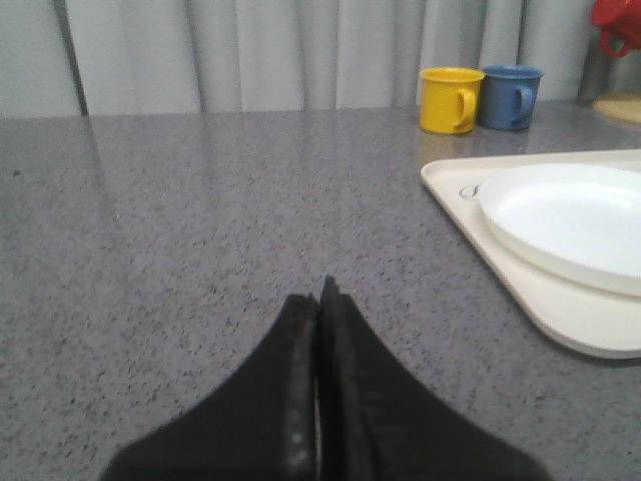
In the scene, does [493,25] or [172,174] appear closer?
[172,174]

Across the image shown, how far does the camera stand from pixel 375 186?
462mm

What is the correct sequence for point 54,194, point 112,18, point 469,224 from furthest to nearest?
point 112,18, point 54,194, point 469,224

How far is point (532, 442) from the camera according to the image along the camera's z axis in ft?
0.703

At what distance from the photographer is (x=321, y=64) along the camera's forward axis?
0.702 meters

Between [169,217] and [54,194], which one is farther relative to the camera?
[54,194]

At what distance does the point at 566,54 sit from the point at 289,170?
0.491 metres

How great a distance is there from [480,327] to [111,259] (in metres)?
0.251

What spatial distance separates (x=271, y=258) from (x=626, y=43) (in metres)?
0.576

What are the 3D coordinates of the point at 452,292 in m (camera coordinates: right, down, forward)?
(0.083, 0.047, 0.313)

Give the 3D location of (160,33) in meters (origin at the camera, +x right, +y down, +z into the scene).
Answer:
(-0.210, -0.241, 0.647)

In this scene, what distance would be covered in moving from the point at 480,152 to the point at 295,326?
0.493m

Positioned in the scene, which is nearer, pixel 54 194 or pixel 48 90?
pixel 54 194

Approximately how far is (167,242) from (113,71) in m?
0.397

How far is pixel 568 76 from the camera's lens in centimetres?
74.3

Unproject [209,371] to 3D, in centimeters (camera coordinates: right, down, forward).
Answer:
(-5.7, 7.8, 25.3)

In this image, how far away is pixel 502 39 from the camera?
0.705 m

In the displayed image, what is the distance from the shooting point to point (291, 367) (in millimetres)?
81

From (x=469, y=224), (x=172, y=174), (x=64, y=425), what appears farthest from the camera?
(x=172, y=174)

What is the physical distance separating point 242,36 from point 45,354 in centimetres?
50.6

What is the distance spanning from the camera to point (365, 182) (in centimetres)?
47.2

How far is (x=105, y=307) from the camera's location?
301 millimetres

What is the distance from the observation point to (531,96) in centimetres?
58.4
